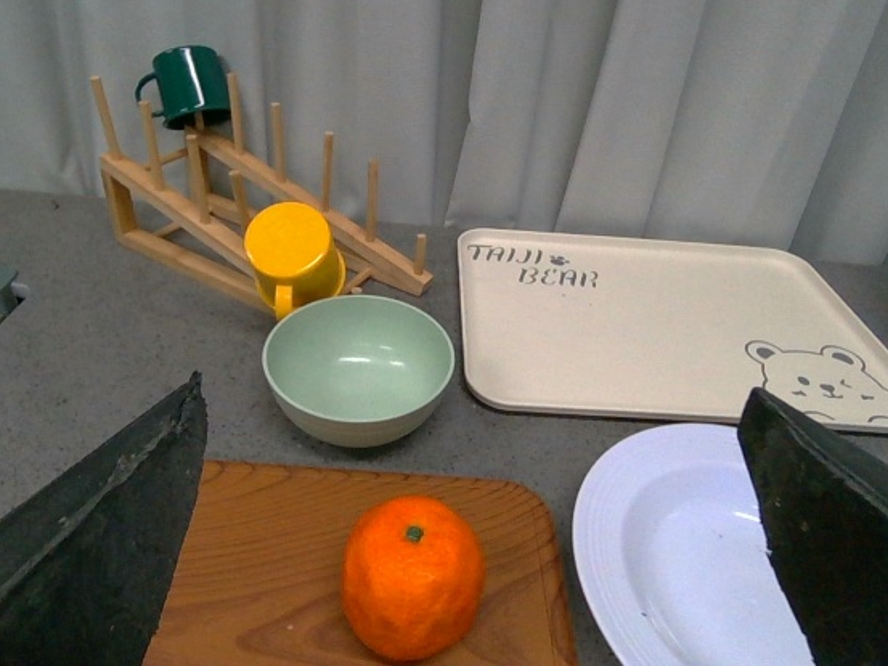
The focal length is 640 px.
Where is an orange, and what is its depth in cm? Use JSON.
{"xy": [413, 578], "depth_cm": 29.9}
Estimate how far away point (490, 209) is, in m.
0.74
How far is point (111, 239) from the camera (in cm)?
68.8
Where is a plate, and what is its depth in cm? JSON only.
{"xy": [684, 554], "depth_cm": 39.8}
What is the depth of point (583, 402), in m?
0.51
